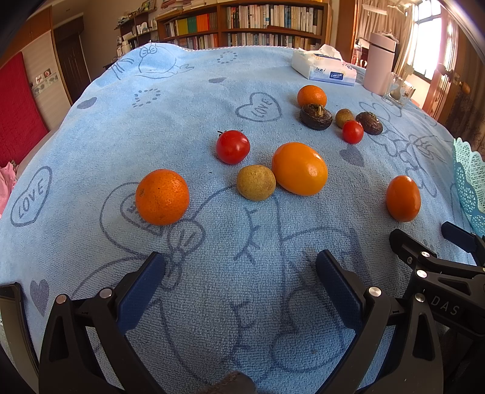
[INFO] the tan round fruit at column 256, row 182 vs the soft blue cloth at column 241, row 300 farther: tan round fruit
[INFO] the large glossy orange fruit at column 162, row 193 depth (inches): 4
[INFO] measured depth of the red tomato at column 233, row 144 (inches): 6
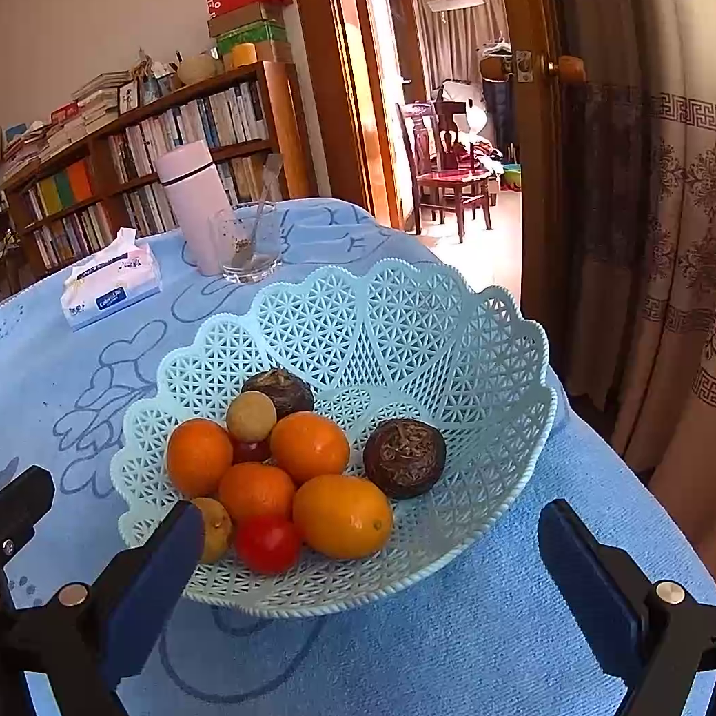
[INFO] the red tomato at column 267, row 540 vs the pale blue lattice basket at column 397, row 342 farther: pale blue lattice basket
[INFO] the dark brown rough-skinned fruit at column 404, row 451 depth (inches): 7
